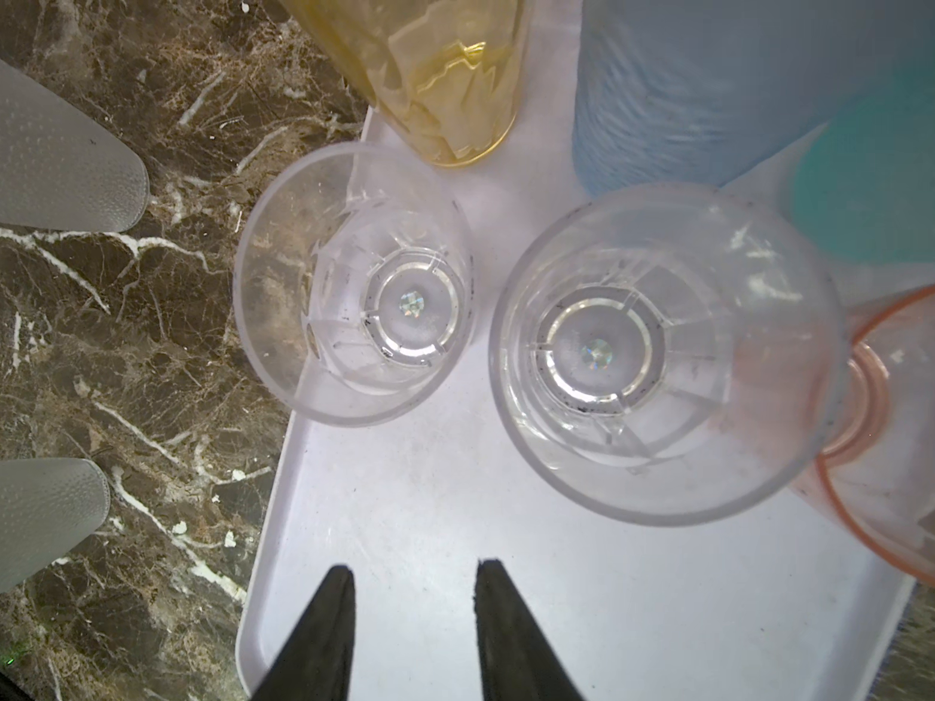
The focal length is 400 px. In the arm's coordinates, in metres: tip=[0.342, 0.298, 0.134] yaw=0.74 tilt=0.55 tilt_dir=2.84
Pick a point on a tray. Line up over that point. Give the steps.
Tray: pixel (736, 616)
Going straight down, the gripper lands at: (478, 460)
Gap right in the image ≈ 0.114 m
Gap up in the image ≈ -0.058 m
Image right, in the arm's axes = (cos(yaw), sin(yaw)) = (cos(0.74), sin(0.74)) = (0.738, 0.674)
Image up, in the arm's axes = (-sin(yaw), cos(yaw)) = (-0.674, 0.738)
Move = gap right * image right + gap up * image up = 0.114 * (0.738, 0.674) + (-0.058) * (-0.674, 0.738) = (0.123, 0.034) m
New position = tip + move = (0.342, 0.298) + (0.123, 0.034) = (0.465, 0.332) m
Length of the move = sqrt(0.123^2 + 0.034^2) = 0.128 m
Lined up before moving (within 0.02 m)? 0.128 >= 0.02, so no
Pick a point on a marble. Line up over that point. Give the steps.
Marble: pixel (7, 357)
Going straight down, the gripper lands at: (478, 460)
Gap right in the image ≈ -0.354 m
Gap up in the image ≈ 0.050 m
Image right, in the arm's axes = (cos(yaw), sin(yaw)) = (cos(0.74), sin(0.74)) = (0.738, 0.674)
Image up, in the arm's axes = (-sin(yaw), cos(yaw)) = (-0.674, 0.738)
Move = gap right * image right + gap up * image up = -0.354 * (0.738, 0.674) + 0.050 * (-0.674, 0.738) = (-0.295, -0.202) m
New position = tip + move = (0.342, 0.298) + (-0.295, -0.202) = (0.047, 0.096) m
Length of the move = sqrt((-0.295)^2 + (-0.202)^2) = 0.358 m
Lined up before moving (within 0.02 m)? 0.358 >= 0.02, so no
